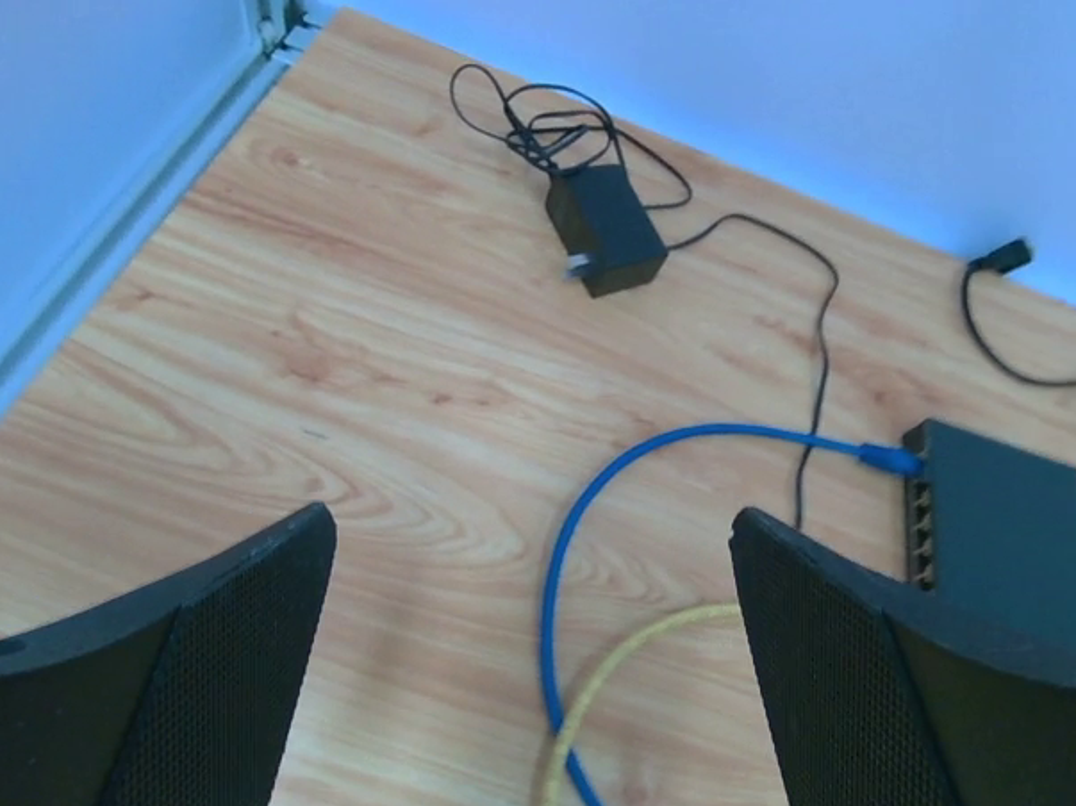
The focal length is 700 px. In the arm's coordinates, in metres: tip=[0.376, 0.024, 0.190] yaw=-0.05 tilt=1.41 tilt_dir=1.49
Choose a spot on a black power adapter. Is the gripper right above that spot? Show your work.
Black power adapter: at (605, 230)
Going straight down, the gripper lands at: (458, 688)
Gap right in the image ≈ 0.065 m
Gap up in the image ≈ 0.244 m
Image right, in the arm's axes = (cos(yaw), sin(yaw)) = (cos(-0.05), sin(-0.05)) = (0.999, -0.050)
Image up, in the arm's axes = (-sin(yaw), cos(yaw)) = (0.050, 0.999)
Move = gap right × image right + gap up × image up = 0.065 × (0.999, -0.050) + 0.244 × (0.050, 0.999) = (0.077, 0.241) m
New position = tip + move = (0.376, 0.024) + (0.077, 0.241) = (0.453, 0.265) m
Distance to move = √(0.077² + 0.241²) = 0.253 m
Lined up (within 0.02 m)? 0.253 ≥ 0.02, so no
